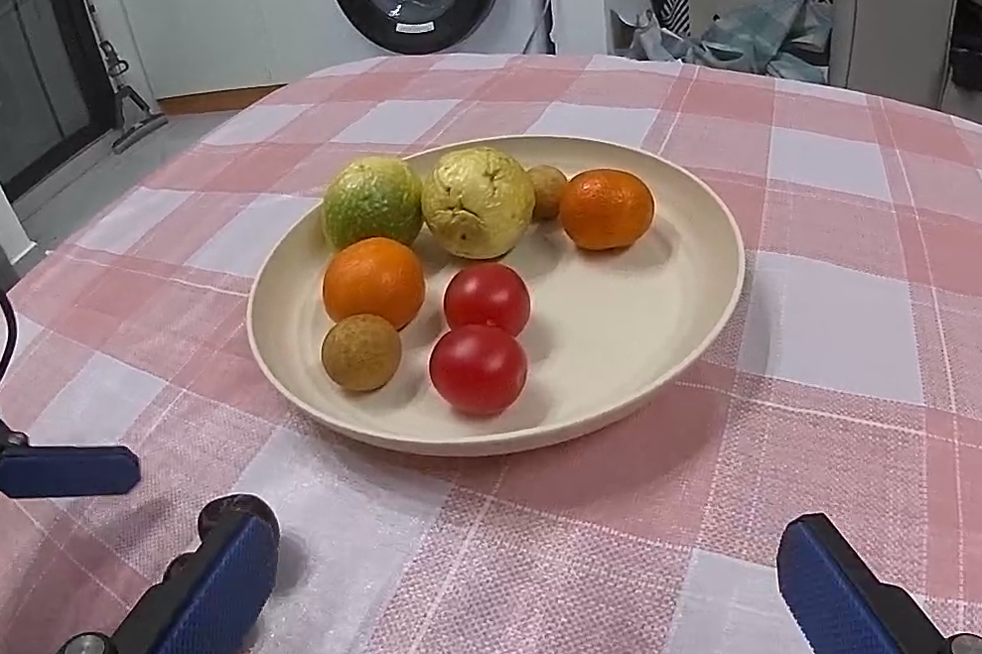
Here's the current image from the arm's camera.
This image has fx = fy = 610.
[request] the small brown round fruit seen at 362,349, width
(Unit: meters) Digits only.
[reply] 0.028
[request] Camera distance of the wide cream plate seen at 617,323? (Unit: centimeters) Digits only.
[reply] 22.8
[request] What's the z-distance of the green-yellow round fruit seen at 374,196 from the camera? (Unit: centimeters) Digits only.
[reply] 24.3
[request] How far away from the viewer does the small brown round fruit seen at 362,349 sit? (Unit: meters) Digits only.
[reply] 0.200
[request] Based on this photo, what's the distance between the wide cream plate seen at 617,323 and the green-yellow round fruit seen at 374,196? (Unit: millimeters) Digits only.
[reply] 112
